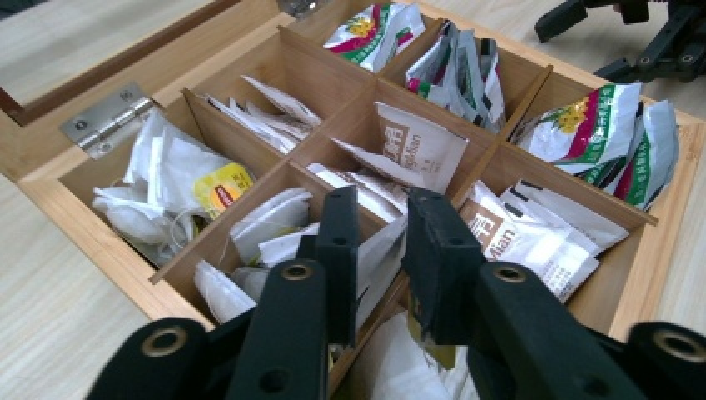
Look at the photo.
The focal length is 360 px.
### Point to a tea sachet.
(375,257)

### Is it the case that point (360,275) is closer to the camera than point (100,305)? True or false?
true

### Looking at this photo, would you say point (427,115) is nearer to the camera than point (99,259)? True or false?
false

